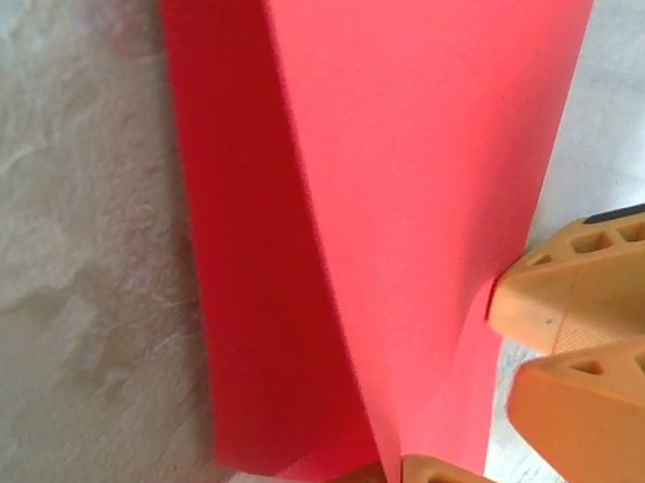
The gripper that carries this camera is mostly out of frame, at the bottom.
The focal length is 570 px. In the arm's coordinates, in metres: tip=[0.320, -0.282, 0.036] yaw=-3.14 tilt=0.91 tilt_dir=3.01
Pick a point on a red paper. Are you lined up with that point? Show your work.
Red paper: at (372, 77)
Spot straight below the gripper: (361, 457)
Gap right in the image ≈ 0.015 m
Gap up in the image ≈ 0.059 m
Image right, in the arm's axes = (cos(yaw), sin(yaw)) = (cos(-3.14), sin(-3.14)) = (-1.000, -0.002)
Image up, in the arm's axes = (-sin(yaw), cos(yaw)) = (0.002, -1.000)
Move = gap right × image right + gap up × image up = 0.015 × (-1.000, -0.002) + 0.059 × (0.002, -1.000) = (-0.015, -0.059) m
New position = tip + move = (0.320, -0.282) + (-0.015, -0.059) = (0.305, -0.341) m
Distance to move = √((-0.015)² + (-0.059)²) = 0.061 m
Lined up (within 0.02 m)? 0.061 ≥ 0.02, so no
